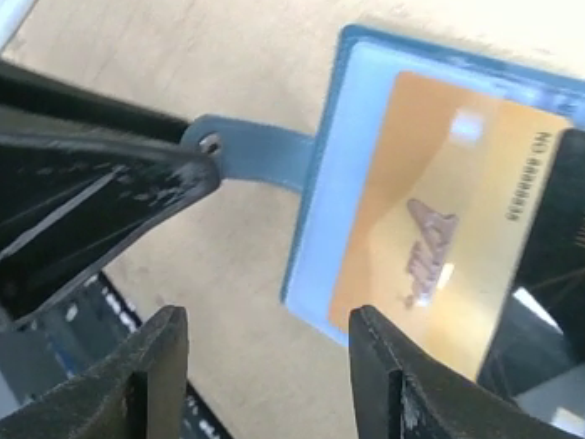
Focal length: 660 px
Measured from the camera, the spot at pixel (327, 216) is 22.2 centimeters away.
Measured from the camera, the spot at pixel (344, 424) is 23.8 centimeters away.
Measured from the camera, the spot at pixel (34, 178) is 17.9 centimeters away.
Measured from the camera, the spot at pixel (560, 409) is 17.2 centimeters away.
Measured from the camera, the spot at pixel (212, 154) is 22.2 centimeters away.
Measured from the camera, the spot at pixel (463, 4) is 19.8 centimeters away.
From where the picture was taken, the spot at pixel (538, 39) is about 18.3 centimeters away.
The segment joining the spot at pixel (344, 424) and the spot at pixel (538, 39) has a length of 14.4 centimeters.
